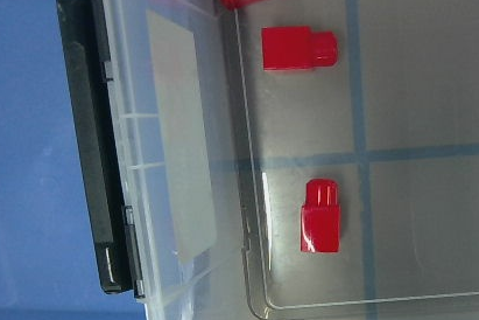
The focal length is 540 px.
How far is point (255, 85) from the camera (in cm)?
45.1
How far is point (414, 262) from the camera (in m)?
0.467
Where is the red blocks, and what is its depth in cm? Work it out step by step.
Location: (322, 215)
Opposite edges: (321, 179), (321, 252)
Size in pixels = 252 − 179 = 73 px
Actual size ≈ 6.0 cm
Depth = focal length × actual size / size in pixels = 540 × 6.0 / 73 = 44.4 cm
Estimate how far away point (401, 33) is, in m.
0.439
